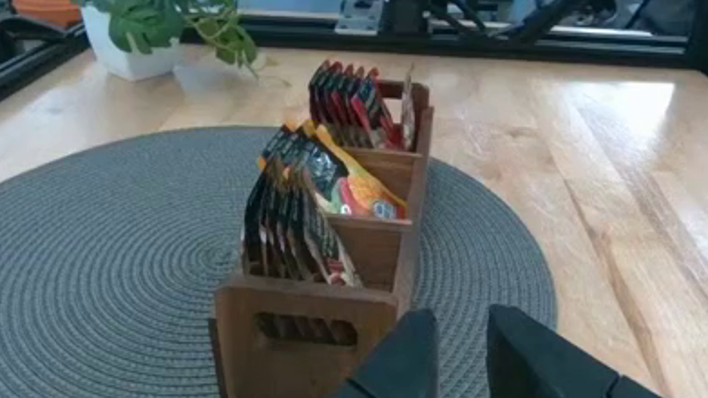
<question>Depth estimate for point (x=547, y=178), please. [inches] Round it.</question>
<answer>About 16 inches</answer>
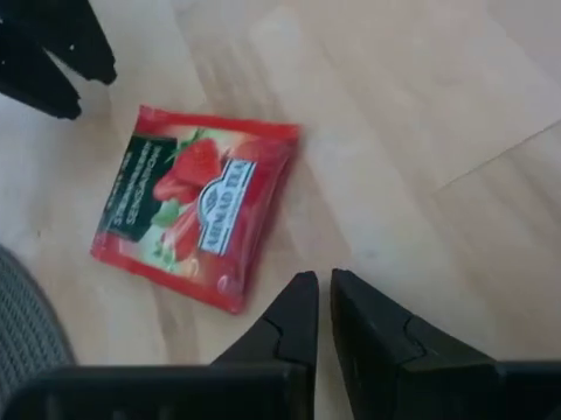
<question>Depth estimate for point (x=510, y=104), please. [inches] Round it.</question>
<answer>About 4 inches</answer>
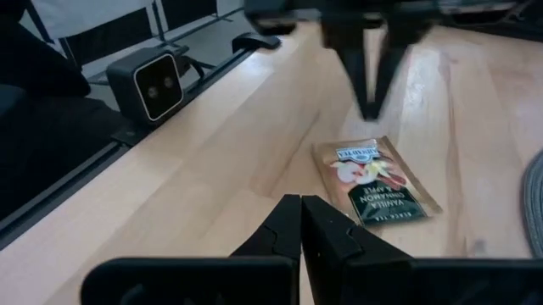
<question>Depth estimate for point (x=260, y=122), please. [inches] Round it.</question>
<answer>About 9 inches</answer>
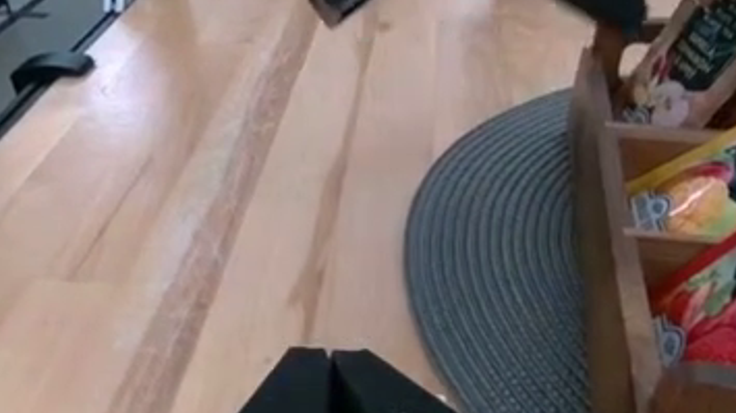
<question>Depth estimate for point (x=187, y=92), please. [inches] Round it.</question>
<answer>About 18 inches</answer>
